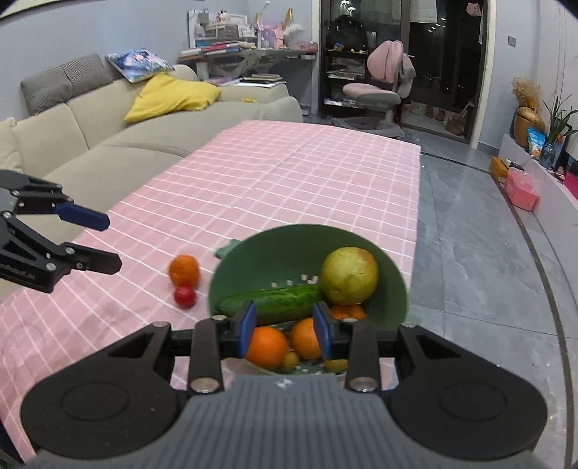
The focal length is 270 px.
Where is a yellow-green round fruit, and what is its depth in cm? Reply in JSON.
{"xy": [349, 276], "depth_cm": 26.2}
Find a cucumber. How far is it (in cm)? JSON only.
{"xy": [275, 301], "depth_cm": 25.9}
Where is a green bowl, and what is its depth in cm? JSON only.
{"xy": [253, 249], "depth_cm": 31.7}
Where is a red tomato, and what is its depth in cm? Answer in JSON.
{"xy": [185, 296], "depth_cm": 32.1}
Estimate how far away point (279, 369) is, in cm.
24.9
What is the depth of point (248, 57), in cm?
156.1
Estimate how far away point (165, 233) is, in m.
0.450
